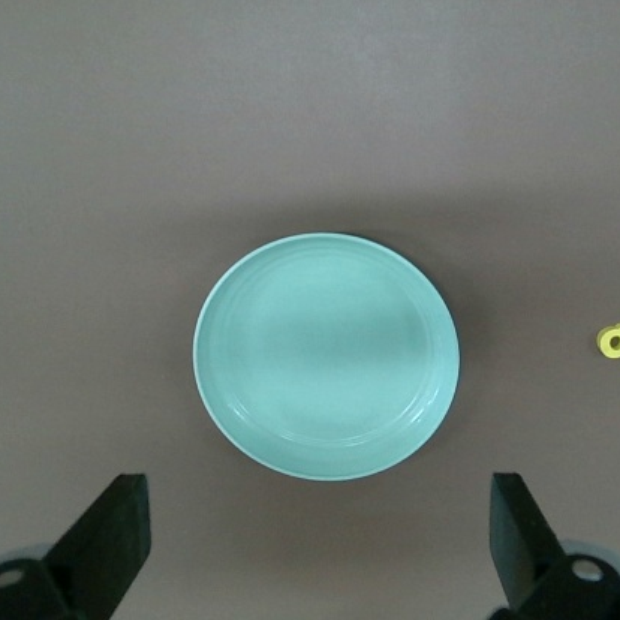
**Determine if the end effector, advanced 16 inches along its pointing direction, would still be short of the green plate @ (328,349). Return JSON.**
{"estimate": false}

